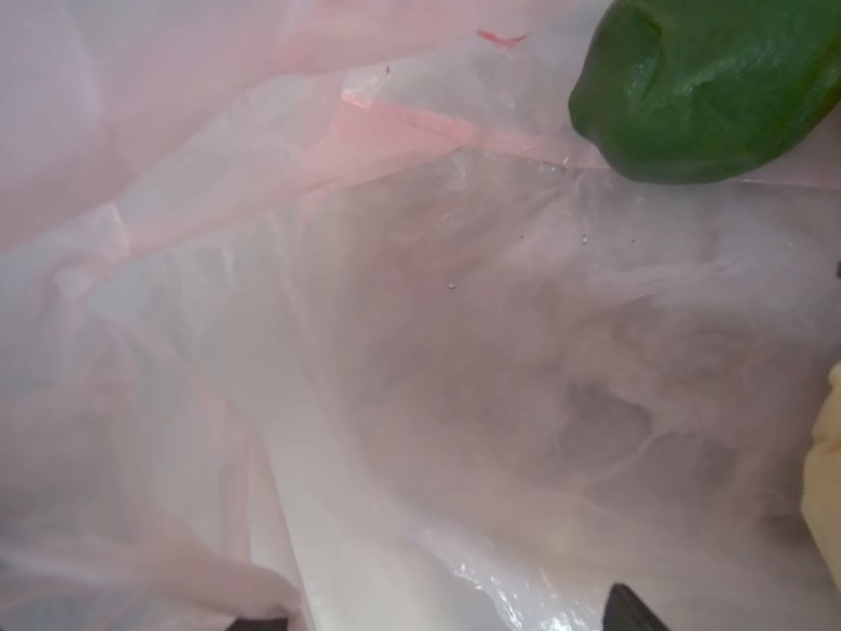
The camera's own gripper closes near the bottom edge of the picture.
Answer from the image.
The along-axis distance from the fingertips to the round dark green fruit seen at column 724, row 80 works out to 7.8 centimetres.
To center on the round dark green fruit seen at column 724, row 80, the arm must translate right.
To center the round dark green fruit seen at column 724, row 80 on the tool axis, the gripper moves 8.0 centimetres to the right and 10.0 centimetres up.
